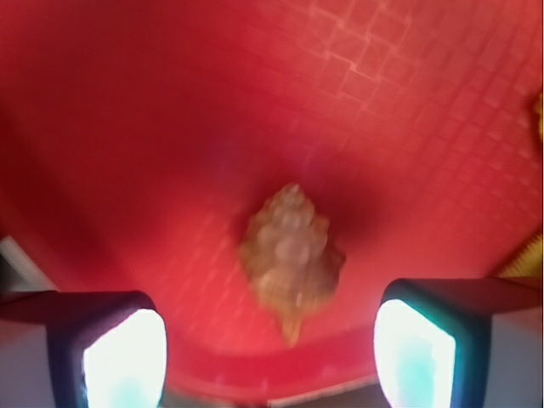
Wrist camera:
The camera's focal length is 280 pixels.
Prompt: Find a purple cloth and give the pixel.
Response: I can't tell, because I don't see any purple cloth.

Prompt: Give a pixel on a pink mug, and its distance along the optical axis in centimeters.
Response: I don't see any pink mug in this image.

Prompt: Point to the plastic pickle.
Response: This photo doesn't show any plastic pickle.

Prompt: How much distance lies between the point at (x=263, y=257) and the shell near (x=291, y=257), point to point? A rough figure will do. Answer in a sentence.
Response: The segment joining the point at (x=263, y=257) and the shell near (x=291, y=257) has a length of 1 centimeter.

